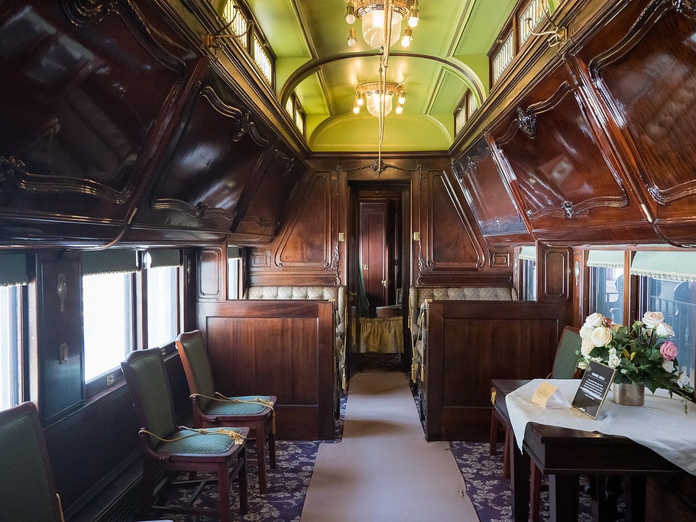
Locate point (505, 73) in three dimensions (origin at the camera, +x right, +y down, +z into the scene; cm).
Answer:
(90, -107, 281)

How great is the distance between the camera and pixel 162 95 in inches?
75.3

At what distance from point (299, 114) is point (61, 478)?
151 inches

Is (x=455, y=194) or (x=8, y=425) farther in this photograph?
(x=455, y=194)

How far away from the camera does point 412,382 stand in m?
5.31

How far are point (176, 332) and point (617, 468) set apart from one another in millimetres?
3090

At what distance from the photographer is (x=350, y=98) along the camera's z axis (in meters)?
4.96

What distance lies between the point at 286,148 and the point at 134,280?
1584 millimetres

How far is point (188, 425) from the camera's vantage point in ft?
12.1

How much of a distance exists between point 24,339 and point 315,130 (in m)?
3.87

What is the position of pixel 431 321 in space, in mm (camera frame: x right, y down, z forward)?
(651, 472, 3822)

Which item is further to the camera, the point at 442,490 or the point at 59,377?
the point at 442,490

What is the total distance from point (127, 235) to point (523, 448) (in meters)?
2.09

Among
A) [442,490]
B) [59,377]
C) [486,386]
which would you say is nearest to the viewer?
[59,377]

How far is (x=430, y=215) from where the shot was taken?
5.32 m

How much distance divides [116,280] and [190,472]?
4.36ft

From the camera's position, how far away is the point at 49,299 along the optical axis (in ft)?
7.40

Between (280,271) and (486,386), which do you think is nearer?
(486,386)

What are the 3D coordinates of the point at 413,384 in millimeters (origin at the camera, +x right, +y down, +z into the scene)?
(693, 1298, 5162)

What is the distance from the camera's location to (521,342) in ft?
12.3

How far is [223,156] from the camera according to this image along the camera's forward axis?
9.34 ft

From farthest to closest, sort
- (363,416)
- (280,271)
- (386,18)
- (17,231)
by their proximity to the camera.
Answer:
(280,271) > (363,416) > (386,18) > (17,231)

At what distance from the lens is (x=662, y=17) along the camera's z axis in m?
1.40
